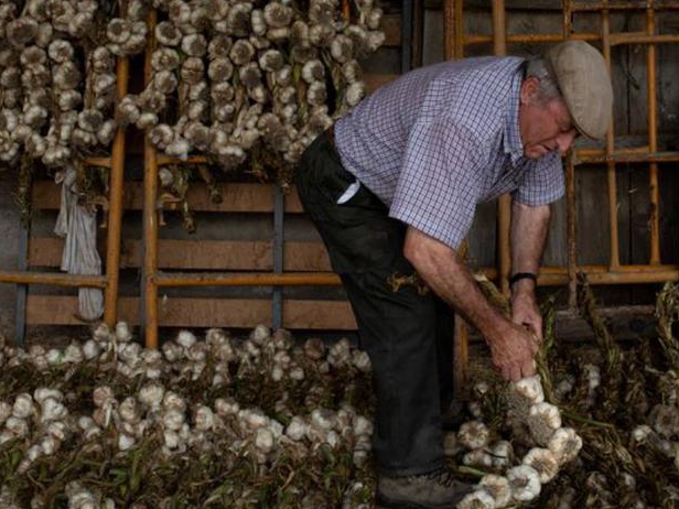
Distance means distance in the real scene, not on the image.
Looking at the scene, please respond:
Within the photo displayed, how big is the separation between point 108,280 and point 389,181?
1.71m

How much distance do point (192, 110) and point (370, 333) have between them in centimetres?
135

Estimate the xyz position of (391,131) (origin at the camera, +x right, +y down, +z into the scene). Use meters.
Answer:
(0.14, -0.33, 2.93)

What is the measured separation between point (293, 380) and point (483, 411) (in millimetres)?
807

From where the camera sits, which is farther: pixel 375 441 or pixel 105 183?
pixel 105 183

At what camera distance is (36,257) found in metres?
4.61

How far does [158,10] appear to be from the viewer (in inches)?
165

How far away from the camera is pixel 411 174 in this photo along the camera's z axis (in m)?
2.61

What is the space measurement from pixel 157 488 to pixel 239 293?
1620mm

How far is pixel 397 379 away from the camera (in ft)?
10.1

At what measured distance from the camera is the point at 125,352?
411cm

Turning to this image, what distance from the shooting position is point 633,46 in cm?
424

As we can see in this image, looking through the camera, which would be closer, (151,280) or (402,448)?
(402,448)

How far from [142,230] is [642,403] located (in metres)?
2.16

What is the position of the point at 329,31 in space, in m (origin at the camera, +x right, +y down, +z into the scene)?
(-0.04, -0.81, 3.96)

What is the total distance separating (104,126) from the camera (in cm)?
412

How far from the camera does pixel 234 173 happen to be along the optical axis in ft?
14.6

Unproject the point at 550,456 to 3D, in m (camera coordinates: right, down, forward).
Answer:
(0.55, 0.53, 2.79)

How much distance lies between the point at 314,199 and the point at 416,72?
18.8 inches

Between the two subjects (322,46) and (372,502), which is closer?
(372,502)

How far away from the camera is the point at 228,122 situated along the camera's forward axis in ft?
13.4
